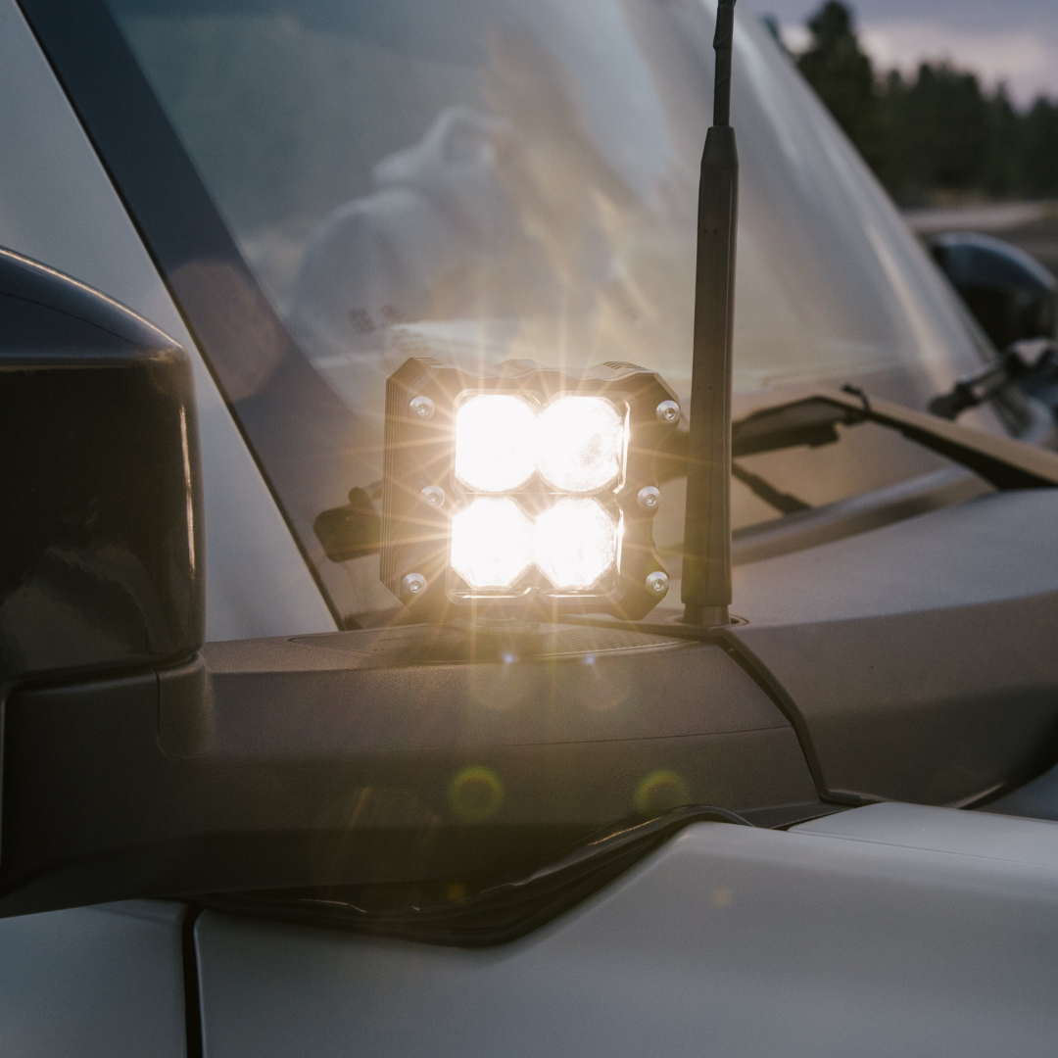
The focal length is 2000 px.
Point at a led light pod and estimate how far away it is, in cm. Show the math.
Position in the image: (523, 489)
Opposite edges: (383, 491), (653, 487)
Apparent size = √((653 - 383)² + (491 - 487)²) = 270 px
Physical size ≈ 7.9 cm
Distance = focal length · physical size / apparent size = 2000 · 7.9 / 270 = 58.5 cm
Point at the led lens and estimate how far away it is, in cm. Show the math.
Position in the image: (495, 442)
Opposite edges: (491, 491), (500, 394)
Apparent size = √((500 - 491)² + (491 - 394)²) = 97 px
Physical size ≈ 2.8 cm
Distance = focal length · physical size / apparent size = 2000 · 2.8 / 97 = 57.7 cm
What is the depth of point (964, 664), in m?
0.643
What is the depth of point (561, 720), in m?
0.571
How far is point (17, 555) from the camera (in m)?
0.499
